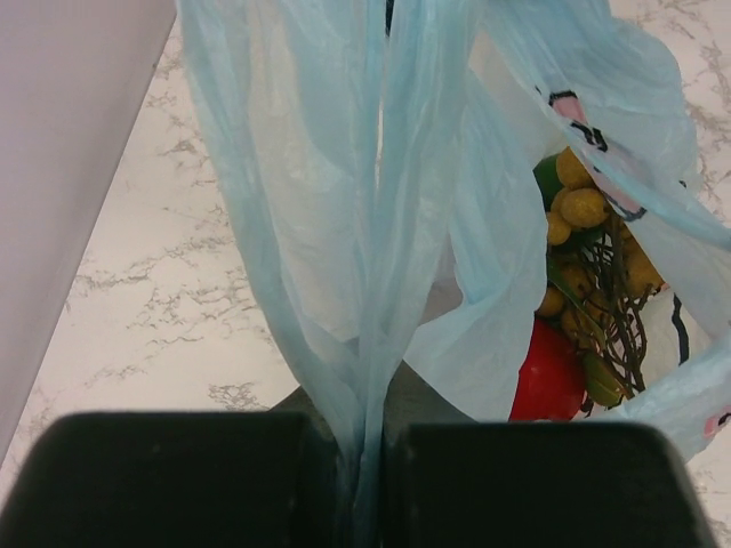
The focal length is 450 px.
> What is the depth value of the spot at pixel (111,63) (inches)? No need to be exact.
around 19 in
> I want to know how far the spot at pixel (184,405) is from the camera. Answer in inches. No need to be exact.
around 17 in
> How far is the spot at pixel (221,270) located from the spot at pixel (443,480) (inches)? No need to be exact.
around 17 in
> Give the depth of the spot at pixel (5,273) relative to the camera. Answer in inches. No need to be exact.
around 18 in
> How far is the spot at pixel (221,270) from where the picture was taken (inches)? No need to be exact.
around 17 in
> What's the depth of the spot at pixel (163,338) in this frame (inches)? No need to be exact.
around 18 in
> Give the 3D distance separating the spot at pixel (5,273) and the spot at pixel (111,63). Answer in inches. No need to be exact.
around 10 in
